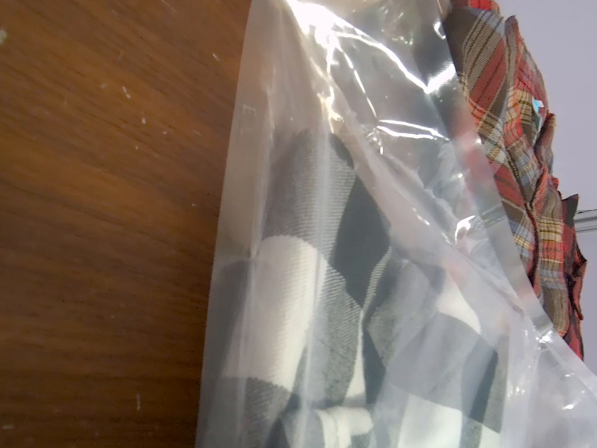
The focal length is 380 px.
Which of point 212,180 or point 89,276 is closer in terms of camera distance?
point 89,276

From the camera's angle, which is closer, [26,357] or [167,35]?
[26,357]

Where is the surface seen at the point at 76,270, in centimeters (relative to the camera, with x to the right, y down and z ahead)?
(-6.1, 1.2, 9.6)

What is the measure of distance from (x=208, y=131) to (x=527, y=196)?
13.11 inches

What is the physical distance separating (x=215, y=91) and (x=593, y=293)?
2.929ft

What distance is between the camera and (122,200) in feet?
0.363

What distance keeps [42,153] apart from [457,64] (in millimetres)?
288

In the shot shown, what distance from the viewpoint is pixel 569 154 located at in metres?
0.794

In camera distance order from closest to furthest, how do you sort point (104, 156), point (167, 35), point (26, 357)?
point (26, 357) < point (104, 156) < point (167, 35)

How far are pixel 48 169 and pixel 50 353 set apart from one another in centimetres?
4.6

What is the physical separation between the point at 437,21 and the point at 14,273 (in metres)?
0.304

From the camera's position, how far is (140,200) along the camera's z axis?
116mm

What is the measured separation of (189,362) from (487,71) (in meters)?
0.300

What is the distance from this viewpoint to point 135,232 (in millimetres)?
112

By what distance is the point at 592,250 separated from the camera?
2.700 feet

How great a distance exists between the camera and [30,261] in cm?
8.7

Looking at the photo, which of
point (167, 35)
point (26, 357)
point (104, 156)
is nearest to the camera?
point (26, 357)

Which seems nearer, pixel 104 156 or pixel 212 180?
pixel 104 156

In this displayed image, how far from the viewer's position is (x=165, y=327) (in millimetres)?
113

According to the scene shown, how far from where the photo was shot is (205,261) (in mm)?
130

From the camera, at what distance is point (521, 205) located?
35.8 centimetres

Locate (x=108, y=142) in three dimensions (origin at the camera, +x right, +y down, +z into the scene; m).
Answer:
(-0.057, -0.023, 0.111)

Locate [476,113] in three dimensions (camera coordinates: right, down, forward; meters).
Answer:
(0.128, -0.073, 0.320)
